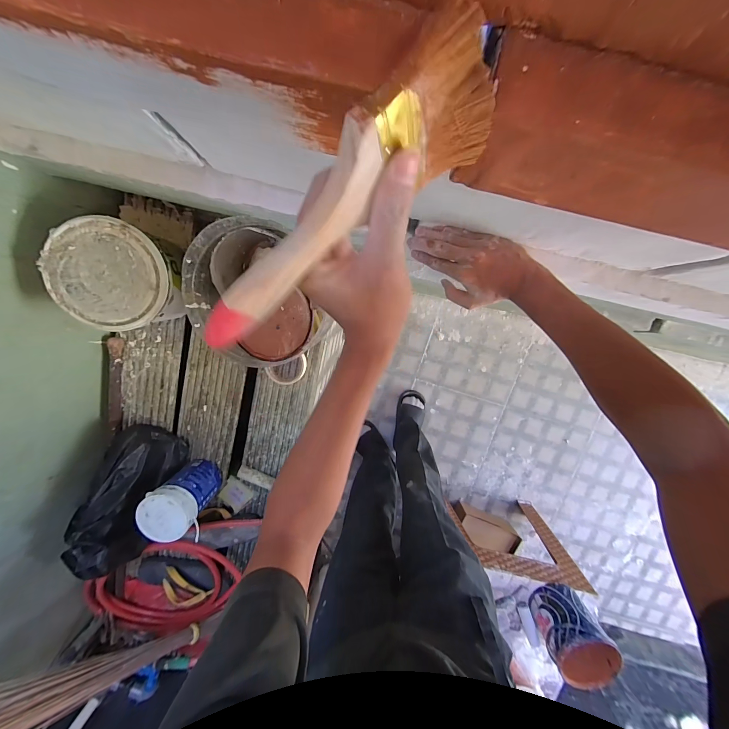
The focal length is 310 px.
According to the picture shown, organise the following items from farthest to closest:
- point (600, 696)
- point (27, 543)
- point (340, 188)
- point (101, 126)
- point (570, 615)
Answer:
point (600, 696) → point (570, 615) → point (27, 543) → point (101, 126) → point (340, 188)

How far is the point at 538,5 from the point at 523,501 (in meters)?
1.50

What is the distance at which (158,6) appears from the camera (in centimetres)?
15.2

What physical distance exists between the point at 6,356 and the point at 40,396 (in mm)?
94

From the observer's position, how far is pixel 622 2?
13.1 centimetres

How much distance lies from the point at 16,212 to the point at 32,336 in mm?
195

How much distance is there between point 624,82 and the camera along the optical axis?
6.12 inches

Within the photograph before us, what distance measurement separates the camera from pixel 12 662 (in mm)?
600

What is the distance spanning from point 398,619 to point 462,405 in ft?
2.92

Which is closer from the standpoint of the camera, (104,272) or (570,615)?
(104,272)

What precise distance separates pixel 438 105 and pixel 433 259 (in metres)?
0.29

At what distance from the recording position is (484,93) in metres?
0.15

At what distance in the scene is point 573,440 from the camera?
4.196ft

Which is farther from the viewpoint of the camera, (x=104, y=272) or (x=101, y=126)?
(x=104, y=272)

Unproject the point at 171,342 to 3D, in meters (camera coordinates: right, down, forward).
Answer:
(-0.438, -0.049, 0.705)

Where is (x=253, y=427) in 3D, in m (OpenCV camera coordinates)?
(-0.270, 0.155, 0.754)

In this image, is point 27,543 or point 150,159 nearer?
point 150,159

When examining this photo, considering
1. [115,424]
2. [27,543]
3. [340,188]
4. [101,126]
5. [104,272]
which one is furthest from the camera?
[115,424]

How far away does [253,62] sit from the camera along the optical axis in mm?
158

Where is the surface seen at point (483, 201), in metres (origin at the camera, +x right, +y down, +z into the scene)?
(0.137, -0.188, 0.357)

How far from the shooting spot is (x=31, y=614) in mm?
614

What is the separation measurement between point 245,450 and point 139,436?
0.22 metres

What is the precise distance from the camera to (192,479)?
676mm
